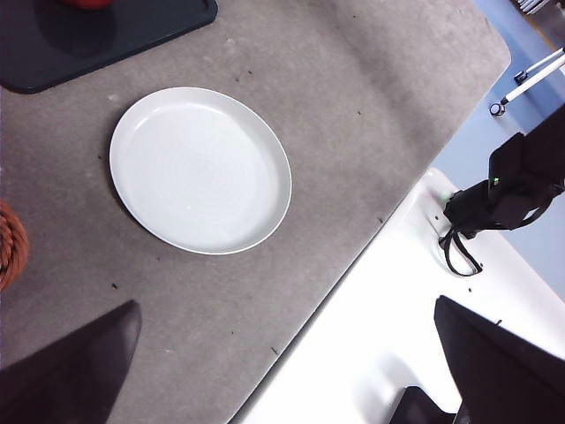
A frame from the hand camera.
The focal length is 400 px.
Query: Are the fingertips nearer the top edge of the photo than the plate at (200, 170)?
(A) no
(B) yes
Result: A
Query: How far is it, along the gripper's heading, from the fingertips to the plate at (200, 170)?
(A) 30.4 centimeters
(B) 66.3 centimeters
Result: A
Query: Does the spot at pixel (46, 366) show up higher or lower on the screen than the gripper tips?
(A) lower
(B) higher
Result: A
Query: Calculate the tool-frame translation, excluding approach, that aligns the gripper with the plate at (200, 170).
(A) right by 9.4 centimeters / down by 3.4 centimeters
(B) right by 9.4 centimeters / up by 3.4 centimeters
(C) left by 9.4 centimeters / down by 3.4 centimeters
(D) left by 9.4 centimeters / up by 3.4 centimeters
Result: C
